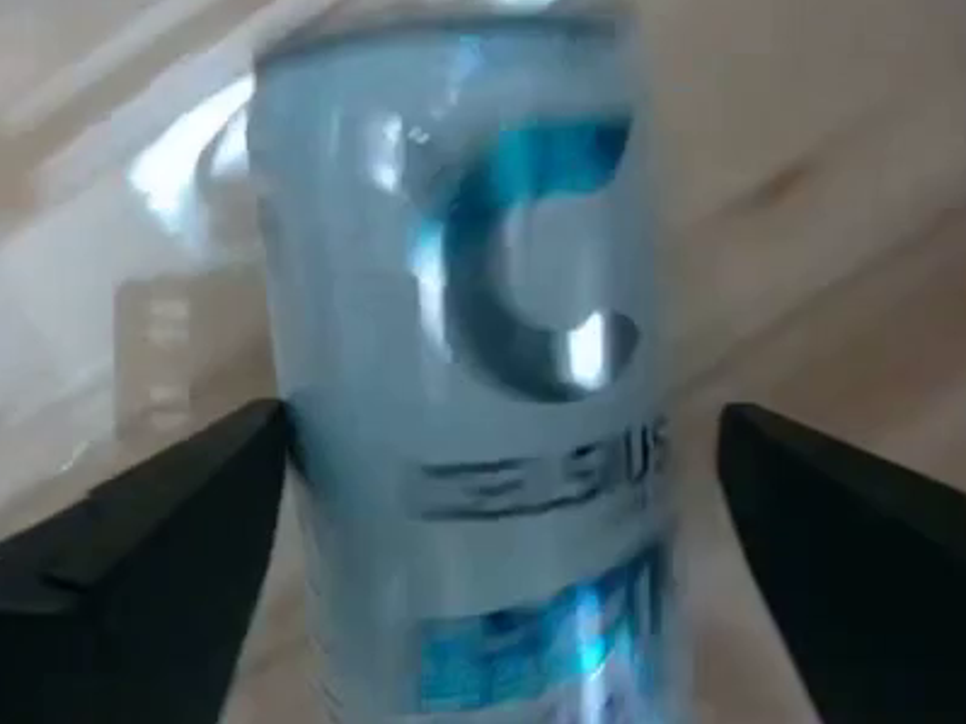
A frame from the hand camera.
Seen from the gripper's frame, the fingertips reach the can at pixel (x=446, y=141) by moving 0.3 inches left, 1.6 inches up and 0.2 inches back.
